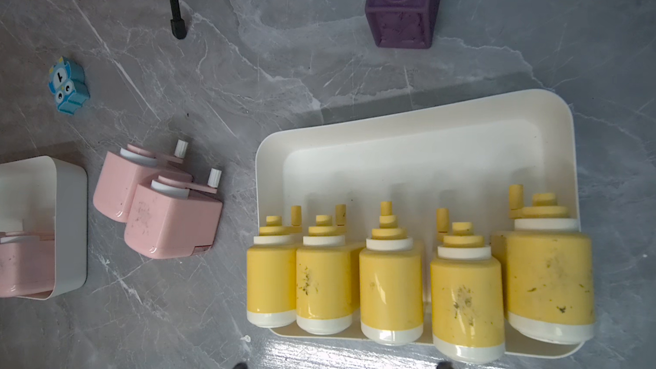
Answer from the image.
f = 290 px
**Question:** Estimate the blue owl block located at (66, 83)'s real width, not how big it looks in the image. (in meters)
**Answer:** Close to 0.057 m.

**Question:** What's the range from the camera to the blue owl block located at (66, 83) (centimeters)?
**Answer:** I'd say 43.4 cm.

